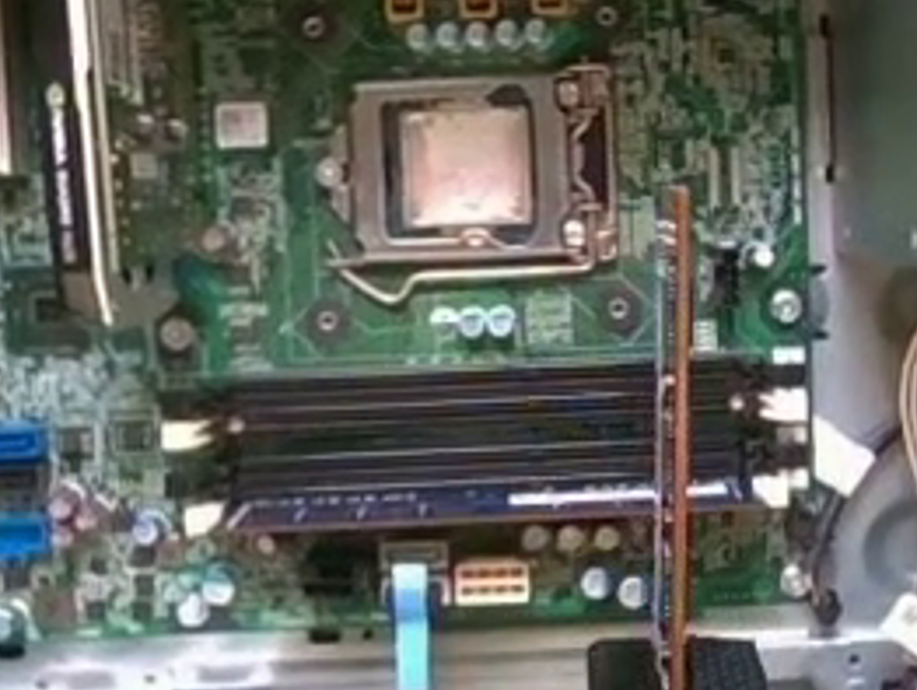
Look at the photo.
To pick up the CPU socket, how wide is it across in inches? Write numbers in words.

two inches

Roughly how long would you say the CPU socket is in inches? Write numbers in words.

three inches

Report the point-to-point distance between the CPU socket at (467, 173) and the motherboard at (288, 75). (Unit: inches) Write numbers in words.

two inches

